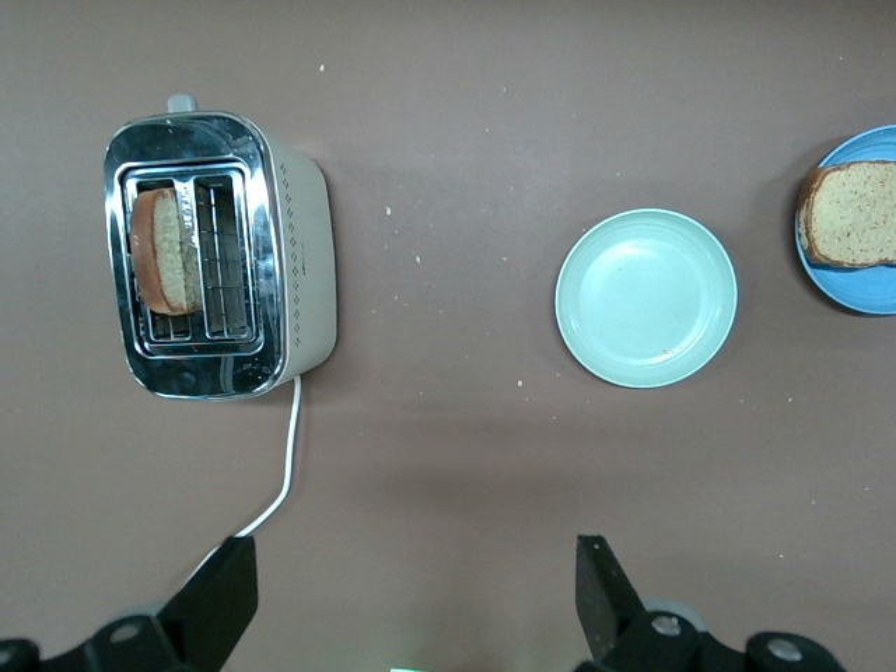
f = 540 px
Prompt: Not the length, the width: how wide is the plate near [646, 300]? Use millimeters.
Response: About 196 millimeters.

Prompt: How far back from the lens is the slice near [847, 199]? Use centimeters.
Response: About 55.6 centimeters.

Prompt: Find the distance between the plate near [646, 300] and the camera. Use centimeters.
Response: About 61.1 centimeters.

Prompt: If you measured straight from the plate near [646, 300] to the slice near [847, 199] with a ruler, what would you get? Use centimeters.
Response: About 22.2 centimeters.

